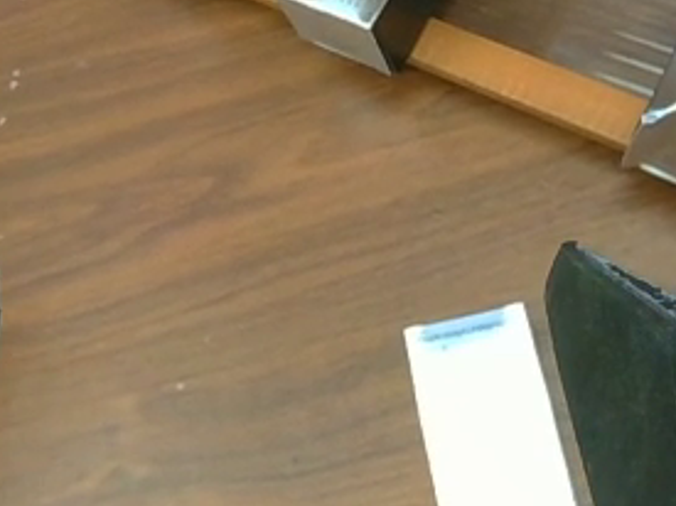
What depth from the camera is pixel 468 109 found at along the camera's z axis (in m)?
0.406

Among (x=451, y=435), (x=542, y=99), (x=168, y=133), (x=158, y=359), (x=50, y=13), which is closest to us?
(x=451, y=435)

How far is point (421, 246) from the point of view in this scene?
0.395 m

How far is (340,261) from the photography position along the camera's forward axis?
40.2cm

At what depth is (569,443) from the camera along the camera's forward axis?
328 millimetres

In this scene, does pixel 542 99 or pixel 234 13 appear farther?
pixel 234 13

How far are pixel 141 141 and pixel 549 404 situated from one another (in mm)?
219

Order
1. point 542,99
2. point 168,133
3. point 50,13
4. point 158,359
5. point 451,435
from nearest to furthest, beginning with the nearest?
1. point 451,435
2. point 542,99
3. point 158,359
4. point 168,133
5. point 50,13

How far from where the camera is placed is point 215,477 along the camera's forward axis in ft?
1.279

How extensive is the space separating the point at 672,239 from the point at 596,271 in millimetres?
256

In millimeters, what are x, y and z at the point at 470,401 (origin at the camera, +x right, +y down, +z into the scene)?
(44, 50, 337)

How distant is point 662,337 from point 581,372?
0.098 feet

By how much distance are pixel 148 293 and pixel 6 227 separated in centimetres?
8.4

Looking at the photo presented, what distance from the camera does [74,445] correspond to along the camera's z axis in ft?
1.338

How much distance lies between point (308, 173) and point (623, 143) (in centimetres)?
13.0

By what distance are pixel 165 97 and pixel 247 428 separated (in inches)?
6.23

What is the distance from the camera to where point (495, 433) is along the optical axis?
0.332 metres

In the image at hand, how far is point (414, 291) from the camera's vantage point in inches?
15.40

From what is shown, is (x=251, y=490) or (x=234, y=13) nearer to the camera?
(x=251, y=490)

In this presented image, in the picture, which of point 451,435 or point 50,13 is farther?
point 50,13

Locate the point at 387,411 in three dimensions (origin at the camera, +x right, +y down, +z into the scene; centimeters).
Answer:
(1.8, 6.0, 38.1)

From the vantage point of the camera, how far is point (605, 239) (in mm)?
379

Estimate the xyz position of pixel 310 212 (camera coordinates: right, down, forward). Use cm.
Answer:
(-1.2, -1.8, 41.1)
